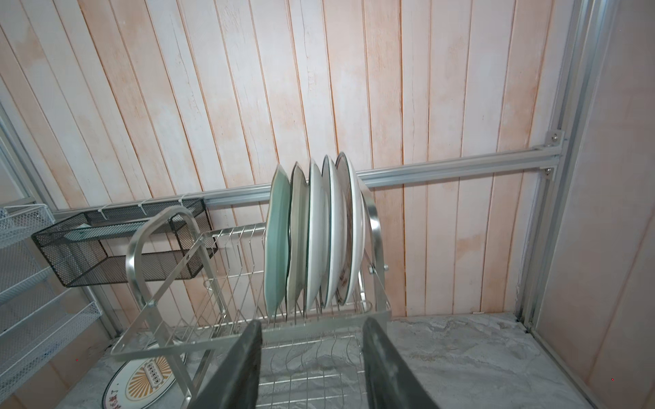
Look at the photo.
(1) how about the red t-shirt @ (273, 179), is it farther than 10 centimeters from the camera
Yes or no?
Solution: can't see any red t-shirt
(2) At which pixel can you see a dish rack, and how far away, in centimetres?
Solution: (132, 262), 29.5 centimeters
